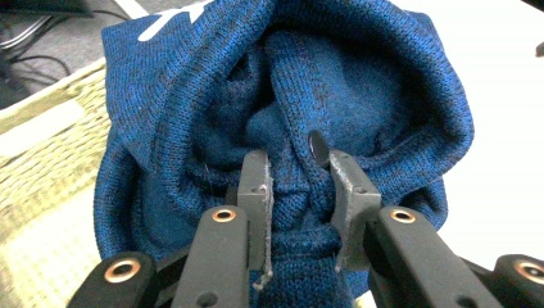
(1) When you look at this picture and think about how far things are from the camera, which would you say is nearer, the hat @ 289,116 or pixel 230,232?
Solution: pixel 230,232
(2) Kindly provide the distance between the hat @ 289,116 and pixel 367,193. Answer in cm.
Solution: 3.5
(3) Given 5.7 centimeters, is pixel 270,136 nearer the camera than that? True or false?
Solution: False.
(4) Is pixel 367,193 or is pixel 513,154 the farther one from the camera?
Solution: pixel 513,154
(5) Is pixel 316,123 nearer to the camera than pixel 75,266, or the other way round?
Solution: pixel 316,123
(6) What's the depth to pixel 353,117, in cm?
Solution: 10.0
(7) In the actual world, pixel 353,117 is how far from pixel 270,136, in cm?
Solution: 3.1
